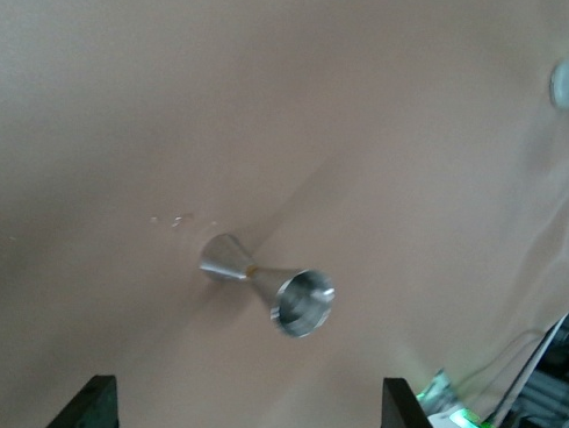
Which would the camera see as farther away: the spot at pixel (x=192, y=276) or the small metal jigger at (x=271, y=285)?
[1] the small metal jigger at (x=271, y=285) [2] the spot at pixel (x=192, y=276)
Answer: 2
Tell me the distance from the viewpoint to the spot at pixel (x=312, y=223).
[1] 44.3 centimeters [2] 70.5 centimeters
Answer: 1
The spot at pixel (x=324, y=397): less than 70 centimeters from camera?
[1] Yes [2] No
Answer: 1
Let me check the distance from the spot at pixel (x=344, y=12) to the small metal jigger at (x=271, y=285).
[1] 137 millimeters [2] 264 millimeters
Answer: 2
